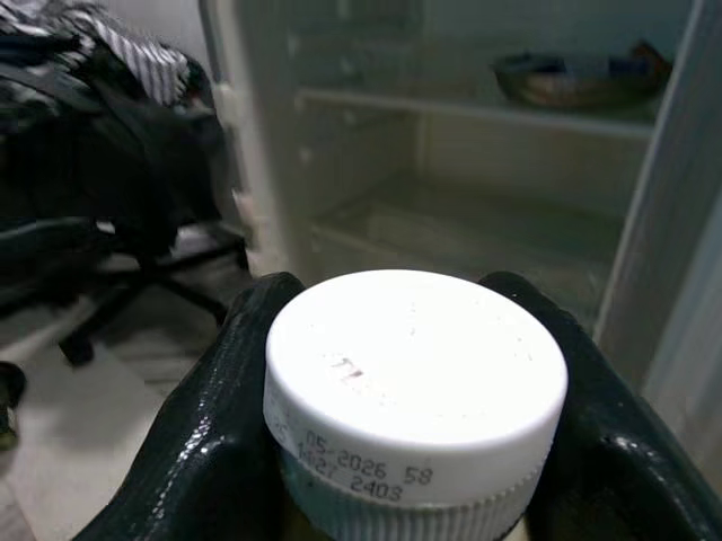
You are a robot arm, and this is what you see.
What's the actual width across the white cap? It's about 37 millimetres across.
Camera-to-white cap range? About 55 millimetres from the camera.
